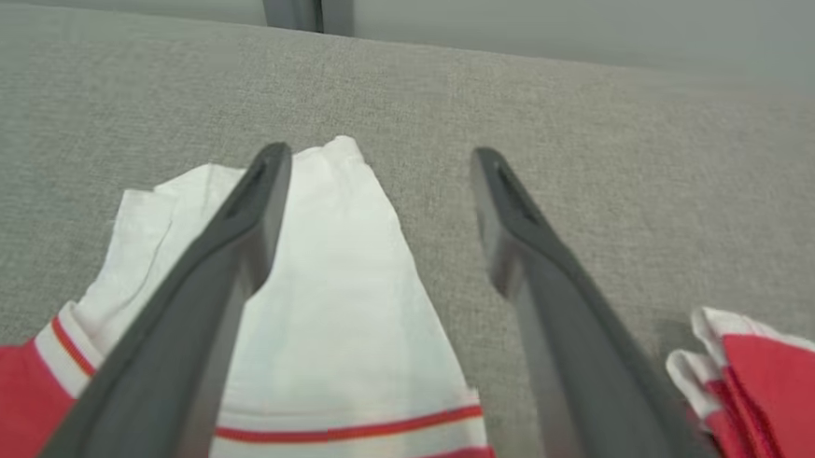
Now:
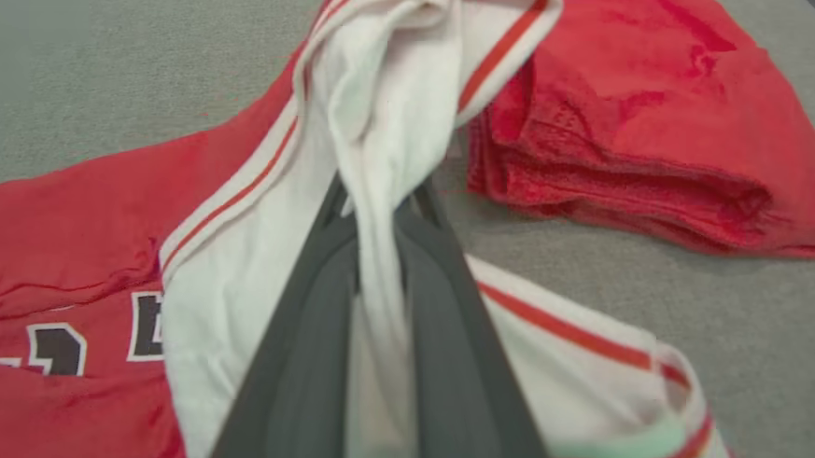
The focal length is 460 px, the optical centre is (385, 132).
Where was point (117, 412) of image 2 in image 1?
out of view
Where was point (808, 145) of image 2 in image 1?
out of view
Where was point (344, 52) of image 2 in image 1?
moved
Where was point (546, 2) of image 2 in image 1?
moved
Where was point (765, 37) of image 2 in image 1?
out of view
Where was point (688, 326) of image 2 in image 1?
out of view
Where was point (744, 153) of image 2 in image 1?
out of view
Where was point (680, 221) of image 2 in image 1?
out of view
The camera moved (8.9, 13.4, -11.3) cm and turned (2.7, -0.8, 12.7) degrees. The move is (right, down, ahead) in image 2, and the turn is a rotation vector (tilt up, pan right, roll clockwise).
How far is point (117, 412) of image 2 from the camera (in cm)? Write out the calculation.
Same point in image 1: out of view, so can't triangulate
Depth by eye ≈ 15.7 cm
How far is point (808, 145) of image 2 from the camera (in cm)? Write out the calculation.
Same point in image 1: out of view, so can't triangulate
Depth by eye ≈ 17.2 cm
